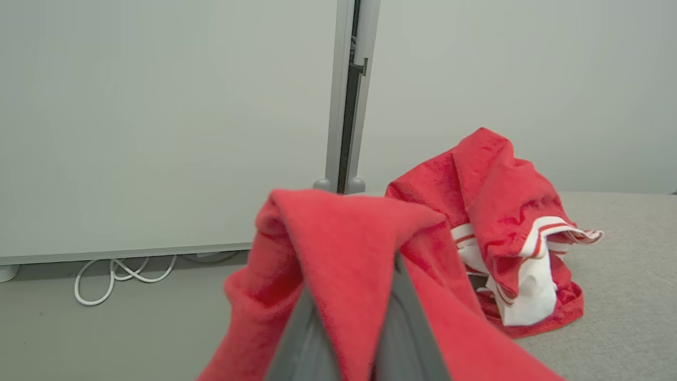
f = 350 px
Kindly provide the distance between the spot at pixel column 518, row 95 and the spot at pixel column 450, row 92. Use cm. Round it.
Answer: Approx. 17 cm
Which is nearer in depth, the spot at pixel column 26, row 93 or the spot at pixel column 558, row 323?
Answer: The spot at pixel column 558, row 323
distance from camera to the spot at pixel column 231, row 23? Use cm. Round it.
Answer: Approx. 61 cm
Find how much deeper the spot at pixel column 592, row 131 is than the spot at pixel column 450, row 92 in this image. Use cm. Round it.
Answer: Approx. 12 cm
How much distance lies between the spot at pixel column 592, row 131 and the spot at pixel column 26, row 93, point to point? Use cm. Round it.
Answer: Approx. 121 cm
